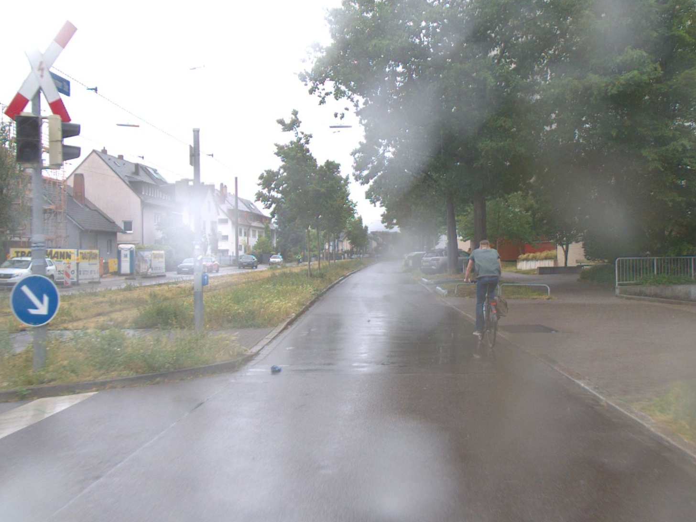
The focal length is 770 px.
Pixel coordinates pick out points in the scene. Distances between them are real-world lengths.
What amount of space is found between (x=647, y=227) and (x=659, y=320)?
10.5 meters

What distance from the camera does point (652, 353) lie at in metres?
10.9

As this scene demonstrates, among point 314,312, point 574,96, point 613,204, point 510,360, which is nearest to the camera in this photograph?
point 510,360

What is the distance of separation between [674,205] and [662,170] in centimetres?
127

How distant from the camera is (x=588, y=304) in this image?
21.9 m

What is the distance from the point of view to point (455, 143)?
2728 cm

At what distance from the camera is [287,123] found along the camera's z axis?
3538 centimetres

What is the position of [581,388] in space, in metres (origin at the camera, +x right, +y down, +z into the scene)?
(2.64, 1.38, 8.62)

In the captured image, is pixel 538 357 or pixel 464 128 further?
pixel 464 128

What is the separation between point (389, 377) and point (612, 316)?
9.80 metres

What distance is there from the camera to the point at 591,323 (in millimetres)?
15585

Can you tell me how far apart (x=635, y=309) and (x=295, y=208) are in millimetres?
19808

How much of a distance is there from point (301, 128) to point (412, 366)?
26.3 metres

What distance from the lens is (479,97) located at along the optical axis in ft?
91.5

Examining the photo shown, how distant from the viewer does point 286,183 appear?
1385 inches

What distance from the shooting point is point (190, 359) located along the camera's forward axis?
10013 mm

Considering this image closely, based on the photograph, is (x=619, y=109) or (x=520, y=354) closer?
(x=520, y=354)

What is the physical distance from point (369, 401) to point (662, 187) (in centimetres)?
1916

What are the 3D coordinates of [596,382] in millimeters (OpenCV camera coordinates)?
(2875, 1342, 8797)

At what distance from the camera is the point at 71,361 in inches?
388

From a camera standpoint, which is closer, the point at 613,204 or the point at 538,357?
the point at 538,357

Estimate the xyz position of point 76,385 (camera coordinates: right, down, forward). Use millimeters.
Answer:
(-2988, 1308, 8721)

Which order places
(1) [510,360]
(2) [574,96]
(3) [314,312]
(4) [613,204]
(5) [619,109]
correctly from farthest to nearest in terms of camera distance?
(4) [613,204], (5) [619,109], (2) [574,96], (3) [314,312], (1) [510,360]
